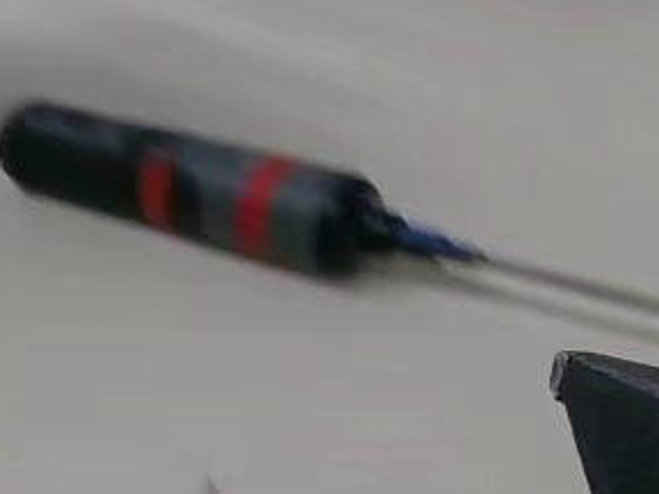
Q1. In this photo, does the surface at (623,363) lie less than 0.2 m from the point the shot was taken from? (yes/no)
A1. Yes.

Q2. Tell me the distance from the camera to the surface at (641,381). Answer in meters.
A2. 0.094 m.

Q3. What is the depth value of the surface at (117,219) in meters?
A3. 0.324 m.

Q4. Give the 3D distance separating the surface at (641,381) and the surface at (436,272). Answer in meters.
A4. 0.206 m.

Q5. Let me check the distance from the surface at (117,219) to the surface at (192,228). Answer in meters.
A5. 0.037 m.

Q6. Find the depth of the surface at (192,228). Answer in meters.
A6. 0.304 m.

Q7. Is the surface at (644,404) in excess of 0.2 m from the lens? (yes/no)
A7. No.

